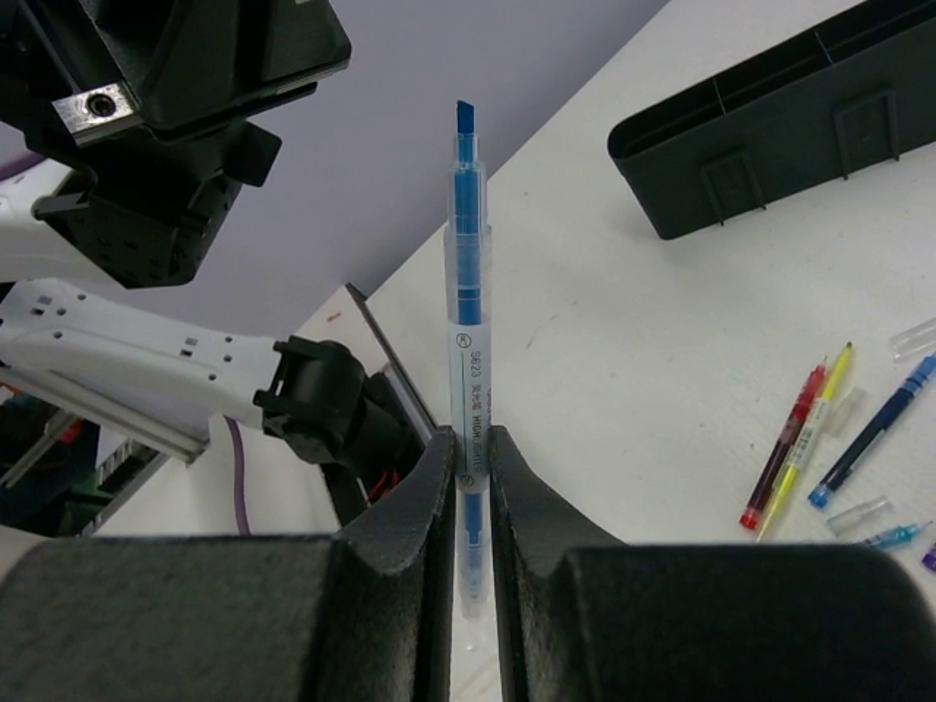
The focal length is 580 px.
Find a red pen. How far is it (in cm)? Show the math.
Position in the image: (813, 383)
Edges: (747, 526), (822, 364)
Apparent size = √((822 − 747)² + (526 − 364)²) = 179 px
True size ≈ 11.7 cm
Depth = focal length × true size / apparent size = 580 × 11.7 / 179 = 37.9 cm
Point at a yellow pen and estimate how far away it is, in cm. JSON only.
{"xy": [800, 454], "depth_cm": 34.7}
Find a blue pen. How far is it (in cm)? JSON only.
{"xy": [465, 233], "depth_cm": 11.8}
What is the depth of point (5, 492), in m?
1.34
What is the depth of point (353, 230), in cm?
73.0
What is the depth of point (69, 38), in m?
0.15
